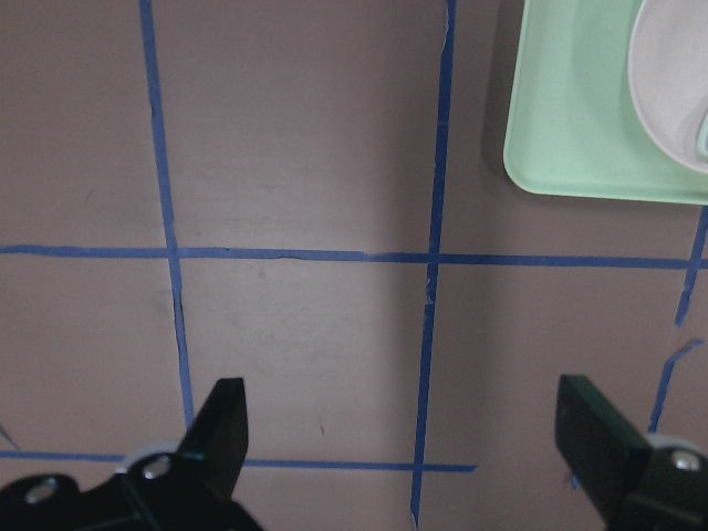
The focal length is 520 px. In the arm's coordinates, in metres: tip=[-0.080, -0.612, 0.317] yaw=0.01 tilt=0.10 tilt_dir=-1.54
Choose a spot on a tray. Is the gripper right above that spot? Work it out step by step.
Tray: at (579, 141)
Spot straight below the gripper: (382, 202)
Gap right in the image ≈ 0.168 m
Gap up in the image ≈ 0.049 m
Image right, in the arm's axes = (cos(yaw), sin(yaw)) = (cos(0.01), sin(0.01)) = (1.000, 0.010)
Image up, in the arm's axes = (-sin(yaw), cos(yaw)) = (-0.010, 1.000)
Move = gap right · image right + gap up · image up = 0.168 · (1.000, 0.010) + 0.049 · (-0.010, 1.000) = (0.168, 0.051) m
Target = tip + move = (-0.080, -0.612) + (0.168, 0.051) = (0.088, -0.561) m
Distance to move = √(0.168² + 0.051²) = 0.176 m
Lined up (within 0.02 m)? 0.176 ≥ 0.02, so no
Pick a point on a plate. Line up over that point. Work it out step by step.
Plate: at (667, 61)
Spot straight below the gripper: (382, 202)
Gap right in the image ≈ 0.233 m
Gap up in the image ≈ 0.112 m
Image right, in the arm's axes = (cos(yaw), sin(yaw)) = (cos(0.01), sin(0.01)) = (1.000, 0.010)
Image up, in the arm's axes = (-sin(yaw), cos(yaw)) = (-0.010, 1.000)
Move = gap right · image right + gap up · image up = 0.233 · (1.000, 0.010) + 0.112 · (-0.010, 1.000) = (0.232, 0.114) m
Target = tip + move = (-0.080, -0.612) + (0.232, 0.114) = (0.152, -0.498) m
Distance to move = √(0.232² + 0.114²) = 0.258 m
Lined up already (within 0.02 m)? 0.258 ≥ 0.02, so no
